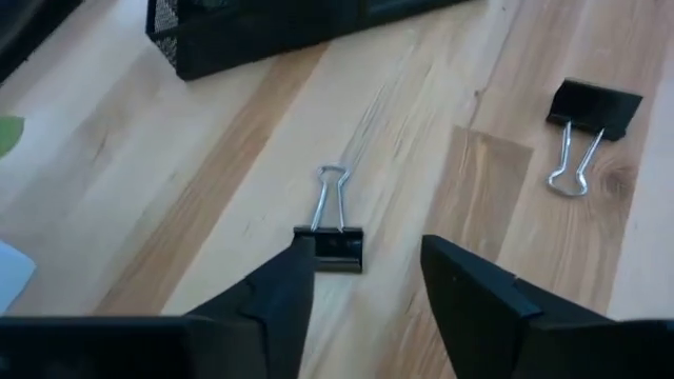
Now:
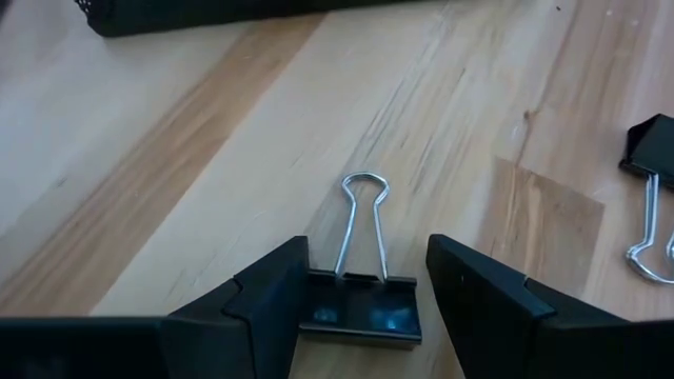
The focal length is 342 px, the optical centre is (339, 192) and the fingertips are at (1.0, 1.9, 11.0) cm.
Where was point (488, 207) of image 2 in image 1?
[447, 161]
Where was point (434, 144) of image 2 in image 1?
[408, 123]
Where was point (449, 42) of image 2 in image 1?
[419, 49]
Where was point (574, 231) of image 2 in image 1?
[510, 168]
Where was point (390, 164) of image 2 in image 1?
[378, 143]
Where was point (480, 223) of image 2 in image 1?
[441, 172]
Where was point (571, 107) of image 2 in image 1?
[511, 82]
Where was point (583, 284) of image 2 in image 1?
[514, 203]
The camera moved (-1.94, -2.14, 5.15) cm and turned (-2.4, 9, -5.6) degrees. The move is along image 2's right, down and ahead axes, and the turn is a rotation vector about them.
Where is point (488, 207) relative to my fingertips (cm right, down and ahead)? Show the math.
In image 1: (447, 161)
Lens distortion: small
With the camera's turn undone = (447, 161) rotated by (2.4, -9, 5.6) degrees = (394, 156)
Shift in x = 394 - 488 = -94 px
Pixels from centre = 394 - 339 = 55 px
Depth = (focal length * move right - pixels from centre * move ahead) / shift = (342 * (-1.94) - 55 * 5.15) / (-94) = (-663.48 - 283.25) / (-94) = -946.73 / (-94) = 10.1 cm
Right of the camera = (x - centre x) * depth / focal length = (488 - 339) * 10.1 / 342 = 4.4 cm
Down from the camera = (y - centre y) * depth / focal length = (207 - 192) * 10.1 / 342 = 0.4 cm
From the fingertips = (right, down, depth) - fingertips = (4.4, 0.4, 10.1) - (1.0, 1.9, 11.0) = (3.4, -1.5, -0.9) cm
Would the fingertips close on that exact spot? maybe
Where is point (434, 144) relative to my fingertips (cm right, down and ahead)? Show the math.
In image 1: (408, 123)
Lens distortion: small
With the camera's turn undone = (408, 123) rotated by (2.4, -9, 5.6) degrees = (361, 114)
Shift in x = 361 - 434 = -73 px
Pixels from centre = 361 - 339 = 22 px
Depth = (focal length * move right - pixels from centre * move ahead) / shift = (342 * (-1.94) - 22 * 5.15) / (-73) = (-663.48 - 113.3) / (-73) = -776.78 / (-73) = 10.6 cm
Right of the camera = (x - centre x) * depth / focal length = (434 - 339) * 10.6 / 342 = 2.9 cm
Down from the camera = (y - centre y) * depth / focal length = (144 - 192) * 10.6 / 342 = -1.5 cm
From the fingertips = (right, down, depth) - fingertips = (2.9, -1.5, 10.6) - (1.0, 1.9, 11.0) = (1.9, -3.4, -0.4) cm
Would the fingertips close on that exact spot? no
